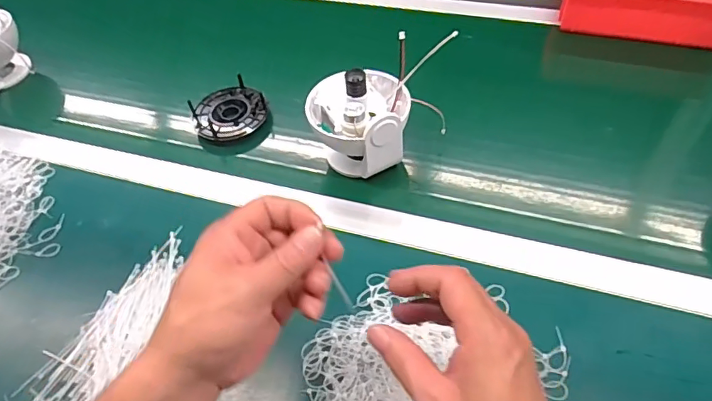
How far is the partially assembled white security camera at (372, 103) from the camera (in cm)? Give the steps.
Edge pixels: (311, 88), (457, 35)
True size ≈ 18.3 cm
Size in the image = √((457 − 311)² + (88 − 35)²) = 155 px
Focal length ≈ 500 px
Depth = focal length × true size ÷ size in the image = 500 × 18.3 ÷ 155 = 59.0 cm
